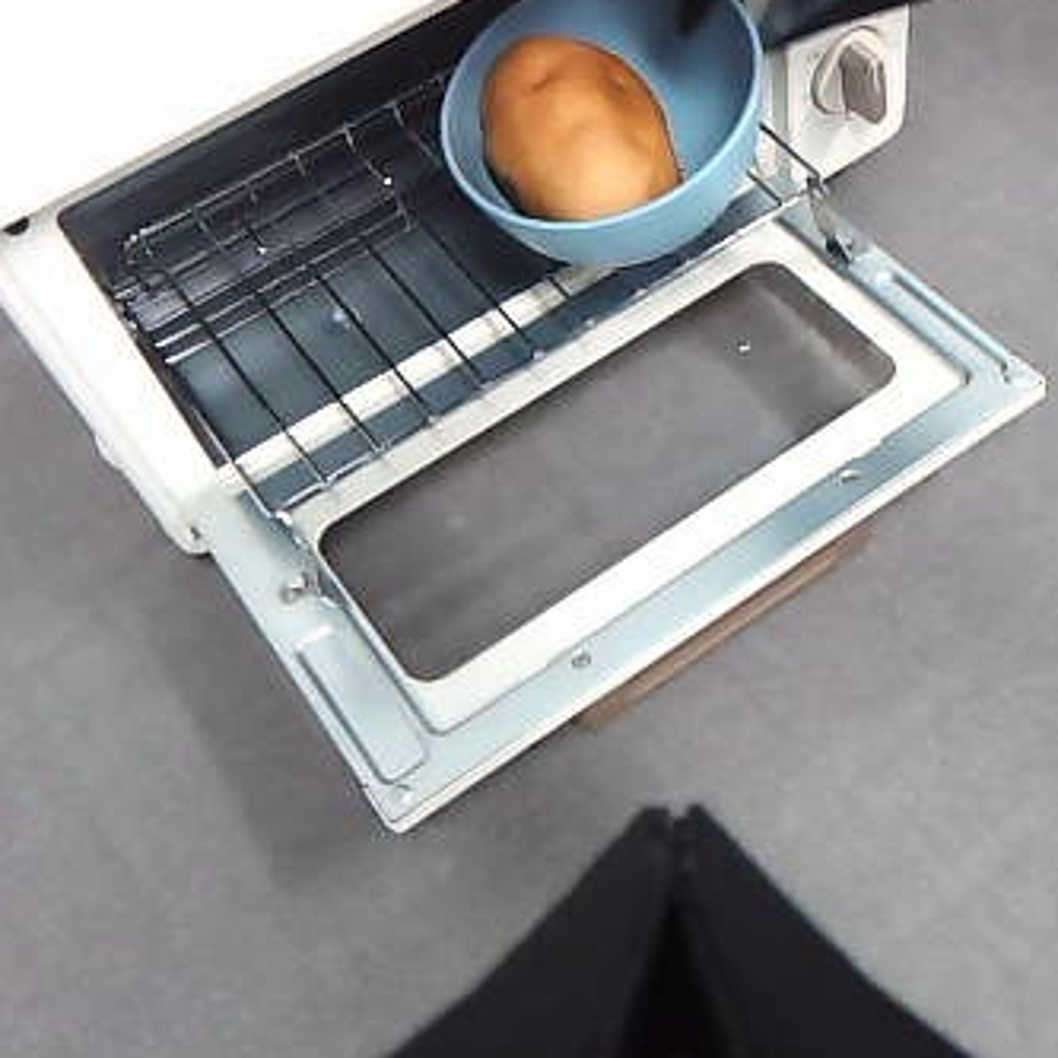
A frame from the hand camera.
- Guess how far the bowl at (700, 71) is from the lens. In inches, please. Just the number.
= 22.0
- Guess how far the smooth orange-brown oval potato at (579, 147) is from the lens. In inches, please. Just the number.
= 20.8
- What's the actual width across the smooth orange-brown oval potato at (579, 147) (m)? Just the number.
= 0.066
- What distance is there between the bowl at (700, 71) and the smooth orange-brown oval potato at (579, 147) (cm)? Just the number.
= 6.5
